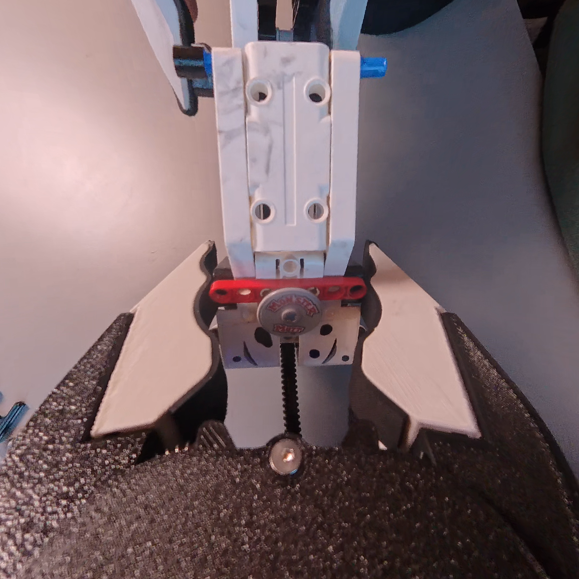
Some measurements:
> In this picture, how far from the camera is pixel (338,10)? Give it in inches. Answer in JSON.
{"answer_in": 3.4}
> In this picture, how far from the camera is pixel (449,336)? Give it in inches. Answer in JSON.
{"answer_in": 3.3}
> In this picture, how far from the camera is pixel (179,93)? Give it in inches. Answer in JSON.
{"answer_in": 4.0}
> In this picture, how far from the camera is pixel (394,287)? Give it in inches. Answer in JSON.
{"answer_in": 4.0}
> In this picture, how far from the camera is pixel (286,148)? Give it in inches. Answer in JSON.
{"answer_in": 3.2}
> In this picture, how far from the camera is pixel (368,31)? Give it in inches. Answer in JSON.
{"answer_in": 7.5}
